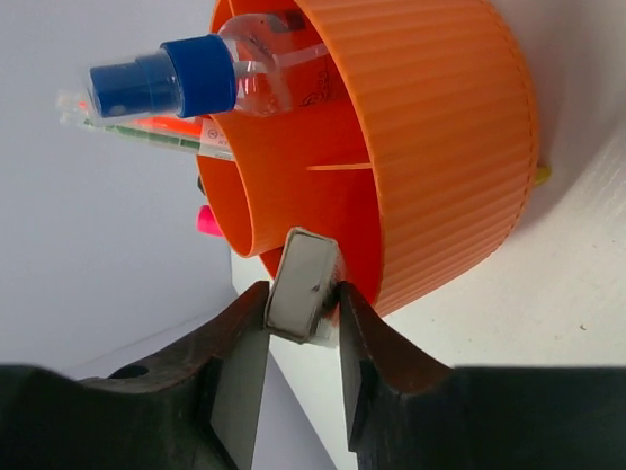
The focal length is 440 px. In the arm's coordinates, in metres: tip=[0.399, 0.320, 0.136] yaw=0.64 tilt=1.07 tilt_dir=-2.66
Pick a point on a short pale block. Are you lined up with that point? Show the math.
Short pale block: at (305, 287)
Going straight down, the gripper lands at: (541, 196)
Gap right in the image ≈ 0.010 m (measured parallel to the ground, though from here the point appears left of the landing spot)
Gap up in the image ≈ 0.015 m (measured parallel to the ground, though from here the point appears below the landing spot)
Image right, in the arm's axes = (cos(yaw), sin(yaw)) = (cos(0.64), sin(0.64)) = (0.802, 0.597)
Image up, in the arm's axes = (-sin(yaw), cos(yaw)) = (-0.597, 0.802)
Move = gap right × image right + gap up × image up = 0.010 × (0.802, 0.597) + 0.015 × (-0.597, 0.802) = (-0.001, 0.018) m
New position = tip + move = (0.399, 0.320) + (-0.001, 0.018) = (0.398, 0.338) m
Length of the move = √((-0.001)² + 0.018²) = 0.018 m
Lined up (within 0.02 m)? 0.018 < 0.02, so yes
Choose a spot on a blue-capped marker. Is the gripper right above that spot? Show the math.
Blue-capped marker: at (193, 78)
Going straight down, the gripper lands at: (541, 196)
Gap right in the image ≈ -0.035 m
Gap up in the image ≈ 0.066 m
Image right, in the arm's axes = (cos(yaw), sin(yaw)) = (cos(0.64), sin(0.64)) = (0.802, 0.597)
Image up, in the arm's axes = (-sin(yaw), cos(yaw)) = (-0.597, 0.802)
Move = gap right × image right + gap up × image up = -0.035 × (0.802, 0.597) + 0.066 × (-0.597, 0.802) = (-0.067, 0.032) m
New position = tip + move = (0.399, 0.320) + (-0.067, 0.032) = (0.332, 0.352) m
Length of the move = √((-0.067)² + 0.032²) = 0.074 m
Lined up (within 0.02 m)? 0.074 ≥ 0.02, so no
